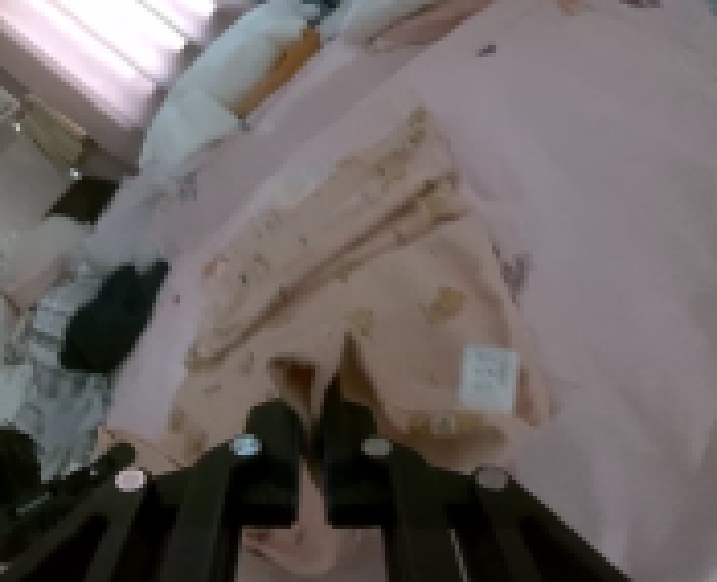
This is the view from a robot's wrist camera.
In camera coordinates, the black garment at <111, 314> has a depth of 62.6 cm.
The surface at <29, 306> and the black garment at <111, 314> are 42.7 cm apart.
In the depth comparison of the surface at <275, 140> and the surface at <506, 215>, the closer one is the surface at <506, 215>.
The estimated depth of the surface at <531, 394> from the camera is 12.3 cm.
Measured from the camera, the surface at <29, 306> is 73.4 cm away.
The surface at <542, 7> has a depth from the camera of 24.8 cm.
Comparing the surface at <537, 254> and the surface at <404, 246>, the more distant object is the surface at <404, 246>.
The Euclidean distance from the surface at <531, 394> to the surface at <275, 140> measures 53.4 cm.
